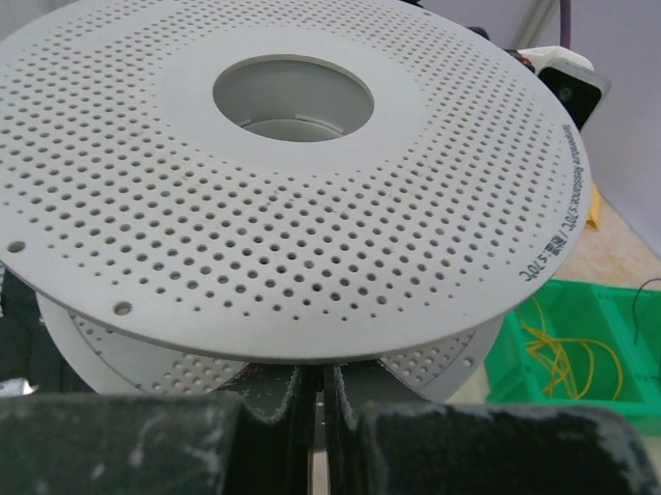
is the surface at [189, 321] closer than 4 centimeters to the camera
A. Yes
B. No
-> B. No
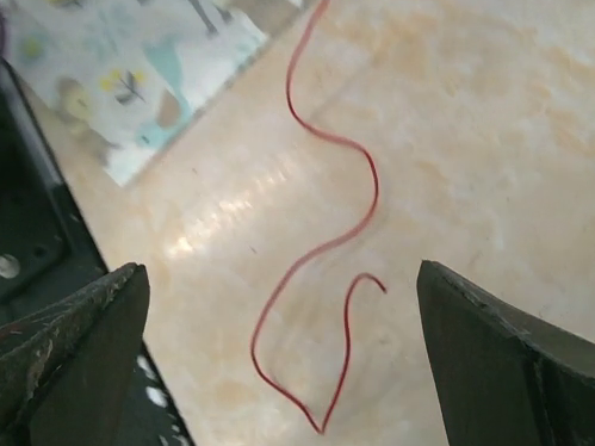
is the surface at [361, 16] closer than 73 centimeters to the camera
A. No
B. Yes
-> B. Yes
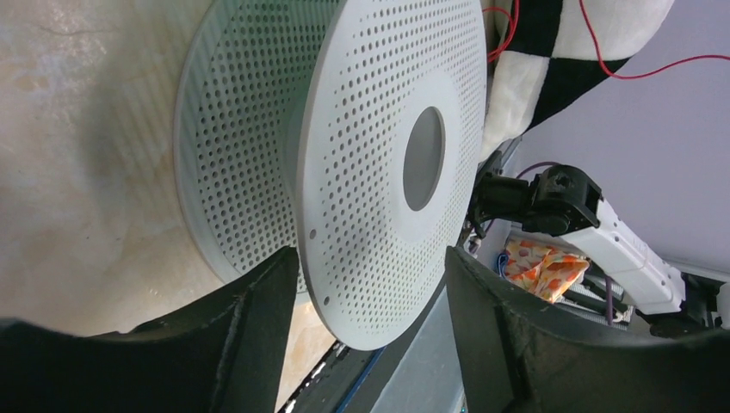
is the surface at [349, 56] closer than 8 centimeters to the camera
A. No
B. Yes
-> A. No
